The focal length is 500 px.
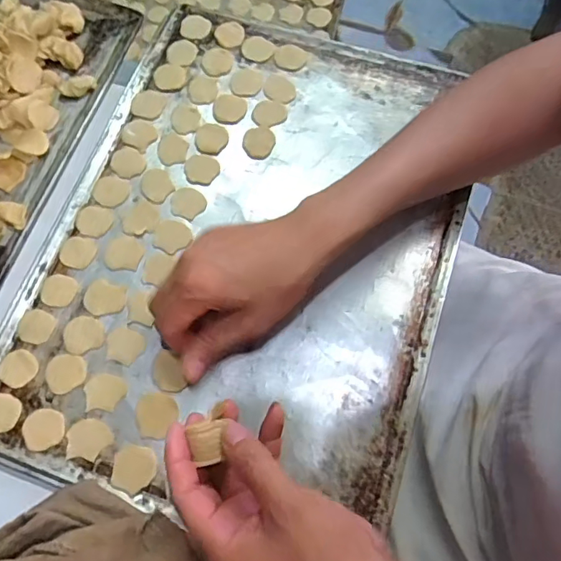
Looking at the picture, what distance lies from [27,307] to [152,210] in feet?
0.439

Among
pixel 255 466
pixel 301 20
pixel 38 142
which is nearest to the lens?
pixel 255 466

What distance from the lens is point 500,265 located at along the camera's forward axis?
0.620m

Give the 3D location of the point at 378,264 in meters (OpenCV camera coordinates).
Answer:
(0.082, -0.013, 0.428)

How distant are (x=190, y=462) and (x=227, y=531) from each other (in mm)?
49

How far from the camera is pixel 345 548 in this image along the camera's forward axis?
0.922 feet

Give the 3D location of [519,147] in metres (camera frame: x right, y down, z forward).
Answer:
(0.180, -0.100, 0.391)

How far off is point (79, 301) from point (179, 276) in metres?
0.119

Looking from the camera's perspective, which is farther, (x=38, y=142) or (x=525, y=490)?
(x=38, y=142)

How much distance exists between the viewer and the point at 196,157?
0.461m

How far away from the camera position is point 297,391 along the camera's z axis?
395 mm

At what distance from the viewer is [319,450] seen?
0.375 m

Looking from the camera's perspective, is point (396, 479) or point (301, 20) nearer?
point (396, 479)

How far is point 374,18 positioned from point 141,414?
67.65 inches

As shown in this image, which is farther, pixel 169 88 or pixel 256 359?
pixel 169 88

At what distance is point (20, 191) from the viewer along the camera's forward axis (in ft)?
1.494

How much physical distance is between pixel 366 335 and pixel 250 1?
55.0 cm

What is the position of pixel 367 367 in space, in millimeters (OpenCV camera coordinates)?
(68, 69, 401)

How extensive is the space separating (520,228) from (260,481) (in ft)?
4.078

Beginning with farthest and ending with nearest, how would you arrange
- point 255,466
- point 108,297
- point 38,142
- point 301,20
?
1. point 301,20
2. point 38,142
3. point 108,297
4. point 255,466

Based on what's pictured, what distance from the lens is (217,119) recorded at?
0.475 m

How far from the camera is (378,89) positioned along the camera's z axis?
19.43 inches

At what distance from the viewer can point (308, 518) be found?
0.283 m
